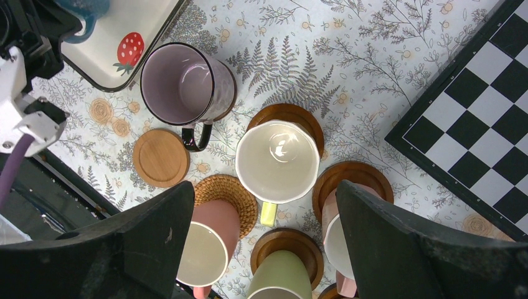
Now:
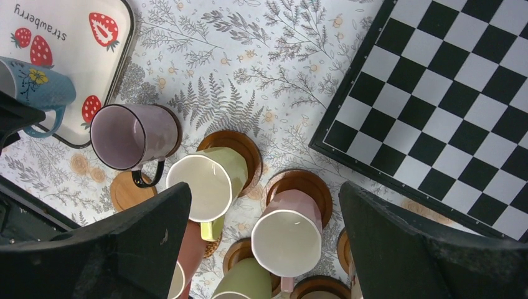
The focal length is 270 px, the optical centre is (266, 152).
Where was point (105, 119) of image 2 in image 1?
[162, 60]
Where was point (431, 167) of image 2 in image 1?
[514, 185]
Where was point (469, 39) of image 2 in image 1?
out of view
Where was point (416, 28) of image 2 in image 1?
out of view
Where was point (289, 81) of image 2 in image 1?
[376, 63]
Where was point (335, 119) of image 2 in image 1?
[423, 115]
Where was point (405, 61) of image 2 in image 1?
[517, 66]
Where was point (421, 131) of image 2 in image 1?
[514, 146]
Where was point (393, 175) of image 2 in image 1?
[469, 188]
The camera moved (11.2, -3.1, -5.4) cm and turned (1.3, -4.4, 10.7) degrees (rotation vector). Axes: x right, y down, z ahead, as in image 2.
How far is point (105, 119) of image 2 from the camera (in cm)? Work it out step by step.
Same point in image 1: (162, 60)
Lens distortion: small
With the camera's turn undone = (162, 60) rotated by (-1.3, 4.4, -10.7) degrees = (172, 87)
Parallax in x = 172 - 105 = 67 px
Pixels from centre = 172 - 266 = -94 px
Depth = (focal length * move right - pixels from centre * move ahead) / parallax = (270 * 11.2 - (-94) * (-5.4)) / 67 = (3024 - 507.6) / 67 = 2516.4 / 67 = 37.6 cm
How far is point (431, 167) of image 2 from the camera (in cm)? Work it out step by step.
Same point in image 1: (514, 185)
Lens distortion: small
With the camera's turn undone = (514, 185) rotated by (-1.3, 4.4, -10.7) degrees = (558, 142)
Parallax in x = 558 - 431 = 127 px
Pixels from centre = 558 - 266 = 292 px
Depth = (focal length * move right - pixels from centre * move ahead) / parallax = (270 * 11.2 - 292 * (-5.4)) / 127 = (3024 - (-1576.8)) / 127 = 4600.8 / 127 = 36.2 cm
